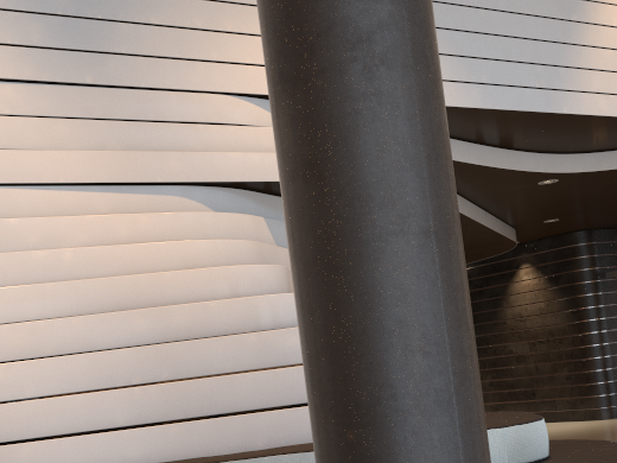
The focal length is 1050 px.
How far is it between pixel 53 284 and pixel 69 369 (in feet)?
1.57

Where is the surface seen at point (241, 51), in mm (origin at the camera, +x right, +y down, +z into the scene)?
(-390, -1041, 6333)

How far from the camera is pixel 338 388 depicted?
2.10m

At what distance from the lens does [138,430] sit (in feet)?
14.8

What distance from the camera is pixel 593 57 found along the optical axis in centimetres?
821

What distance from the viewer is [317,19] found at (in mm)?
2167

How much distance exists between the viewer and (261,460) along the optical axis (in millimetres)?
4187

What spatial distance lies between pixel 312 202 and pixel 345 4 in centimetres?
40

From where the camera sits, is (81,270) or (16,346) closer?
(16,346)

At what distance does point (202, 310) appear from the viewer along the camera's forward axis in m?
4.96

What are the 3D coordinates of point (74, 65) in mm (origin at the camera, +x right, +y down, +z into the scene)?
(-1231, -858, 5704)

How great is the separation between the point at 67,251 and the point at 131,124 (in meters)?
0.95

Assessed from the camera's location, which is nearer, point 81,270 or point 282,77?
point 282,77

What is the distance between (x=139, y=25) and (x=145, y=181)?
887 millimetres

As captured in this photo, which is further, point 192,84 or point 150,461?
point 192,84

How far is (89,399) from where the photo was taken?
183 inches

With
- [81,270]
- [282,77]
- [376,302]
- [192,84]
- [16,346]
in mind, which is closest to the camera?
[376,302]

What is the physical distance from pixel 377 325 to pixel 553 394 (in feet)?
44.8

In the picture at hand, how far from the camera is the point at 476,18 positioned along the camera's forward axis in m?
7.53

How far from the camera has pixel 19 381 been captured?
4688 mm

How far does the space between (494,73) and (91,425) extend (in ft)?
13.7

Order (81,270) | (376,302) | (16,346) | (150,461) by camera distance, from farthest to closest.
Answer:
(81,270) → (16,346) → (150,461) → (376,302)

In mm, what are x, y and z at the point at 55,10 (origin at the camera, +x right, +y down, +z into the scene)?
(-1320, -1141, 5700)
